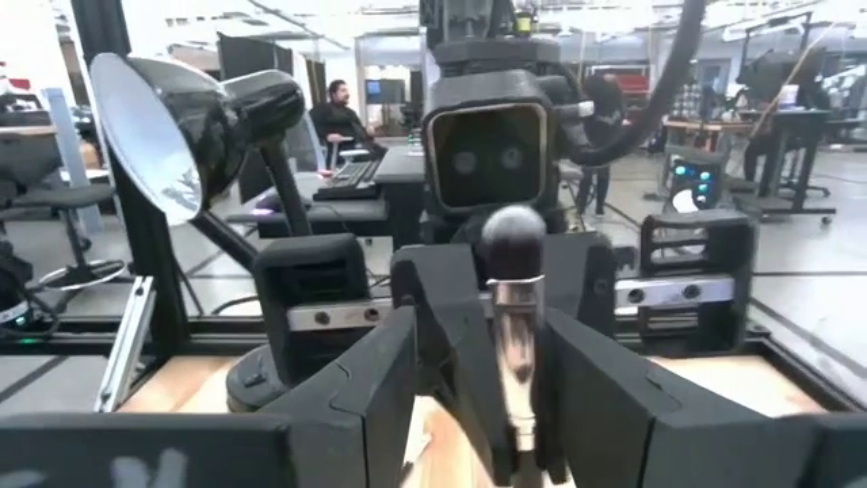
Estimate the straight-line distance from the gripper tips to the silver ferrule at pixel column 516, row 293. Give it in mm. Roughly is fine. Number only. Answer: 18
